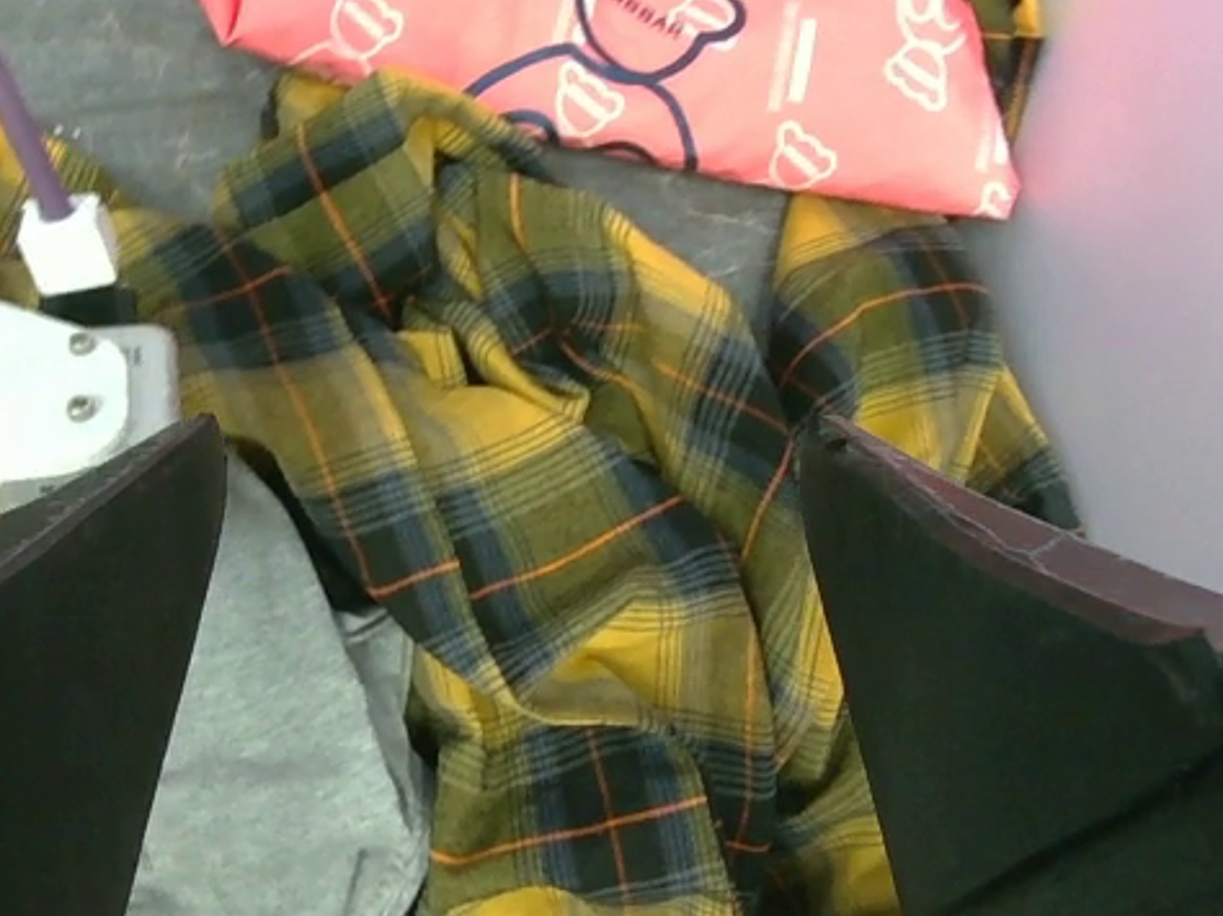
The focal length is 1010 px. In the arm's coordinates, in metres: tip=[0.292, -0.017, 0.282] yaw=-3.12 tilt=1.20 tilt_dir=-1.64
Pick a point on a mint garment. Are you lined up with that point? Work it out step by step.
Mint garment: pixel (290, 826)
Spot straight below the gripper: (384, 538)
Gap right in the picture ≈ -0.026 m
Gap up in the picture ≈ -0.090 m
Picture right, in the arm's axes = (cos(yaw), sin(yaw)) = (cos(-3.12), sin(-3.12)) = (-1.000, -0.022)
Picture up, in the arm's axes = (-sin(yaw), cos(yaw)) = (0.022, -1.000)
Move = gap right · picture right + gap up · picture up = -0.026 · (-1.000, -0.022) + (-0.090) · (0.022, -1.000) = (0.024, 0.091) m
New position = tip + move = (0.292, -0.017) + (0.024, 0.091) = (0.316, 0.074) m
Distance to move = √(0.024² + 0.091²) = 0.094 m
Lined up (within 0.02 m)? 0.094 ≥ 0.02, so no
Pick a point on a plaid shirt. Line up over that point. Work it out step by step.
Plaid shirt: pixel (530, 427)
Spot straight below the gripper: (384, 538)
Gap right in the picture ≈ 0.053 m
Gap up in the picture ≈ 0.042 m
Picture right, in the arm's axes = (cos(yaw), sin(yaw)) = (cos(-3.12), sin(-3.12)) = (-1.000, -0.022)
Picture up, in the arm's axes = (-sin(yaw), cos(yaw)) = (0.022, -1.000)
Move = gap right · picture right + gap up · picture up = 0.053 · (-1.000, -0.022) + 0.042 · (0.022, -1.000) = (-0.052, -0.043) m
New position = tip + move = (0.292, -0.017) + (-0.052, -0.043) = (0.240, -0.060) m
Distance to move = √((-0.052)² + (-0.043)²) = 0.067 m
Lined up to begin with (within 0.02 m)? 0.067 ≥ 0.02, so no
